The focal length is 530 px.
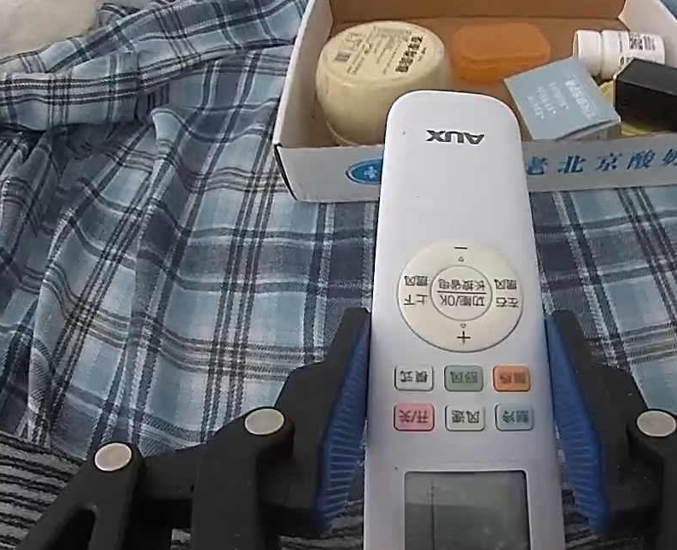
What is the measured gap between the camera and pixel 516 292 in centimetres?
11.9

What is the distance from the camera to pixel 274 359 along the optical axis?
0.221 m

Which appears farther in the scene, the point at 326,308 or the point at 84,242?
the point at 84,242

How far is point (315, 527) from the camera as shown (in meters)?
0.074

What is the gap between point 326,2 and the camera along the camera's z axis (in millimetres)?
334

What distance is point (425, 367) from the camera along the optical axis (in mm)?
114

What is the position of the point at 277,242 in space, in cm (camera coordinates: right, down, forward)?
(-3.0, -1.5, 25.7)

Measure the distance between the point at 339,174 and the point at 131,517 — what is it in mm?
193

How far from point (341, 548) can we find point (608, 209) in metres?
0.197

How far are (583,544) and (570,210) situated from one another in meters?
0.160

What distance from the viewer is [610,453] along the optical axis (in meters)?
0.071

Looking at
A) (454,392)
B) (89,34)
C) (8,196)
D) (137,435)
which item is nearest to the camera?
(454,392)

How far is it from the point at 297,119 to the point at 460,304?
0.562 ft

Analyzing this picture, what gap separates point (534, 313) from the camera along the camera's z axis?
0.117 metres

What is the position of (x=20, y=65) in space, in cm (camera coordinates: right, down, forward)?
(-24.2, -13.4, 31.0)

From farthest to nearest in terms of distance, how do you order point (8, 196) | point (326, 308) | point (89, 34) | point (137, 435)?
point (89, 34), point (8, 196), point (326, 308), point (137, 435)

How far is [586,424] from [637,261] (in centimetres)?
16.8

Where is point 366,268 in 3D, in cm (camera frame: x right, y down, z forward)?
(1.3, -0.3, 23.8)

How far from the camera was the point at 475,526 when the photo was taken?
9.7 centimetres

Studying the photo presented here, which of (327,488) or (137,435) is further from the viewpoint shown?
(137,435)

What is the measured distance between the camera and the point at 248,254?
255 millimetres

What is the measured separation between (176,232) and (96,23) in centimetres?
25.2

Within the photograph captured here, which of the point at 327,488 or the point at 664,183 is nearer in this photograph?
the point at 327,488
